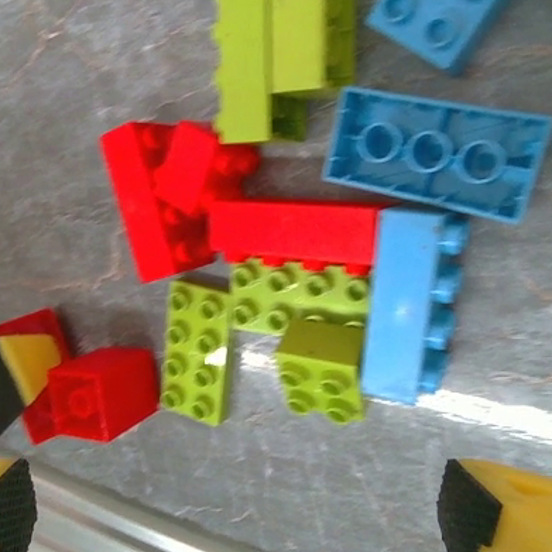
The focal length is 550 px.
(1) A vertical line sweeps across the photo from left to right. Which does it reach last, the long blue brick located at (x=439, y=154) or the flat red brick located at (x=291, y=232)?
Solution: the long blue brick
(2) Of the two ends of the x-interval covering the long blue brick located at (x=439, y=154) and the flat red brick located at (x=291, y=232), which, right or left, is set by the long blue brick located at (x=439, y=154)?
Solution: right
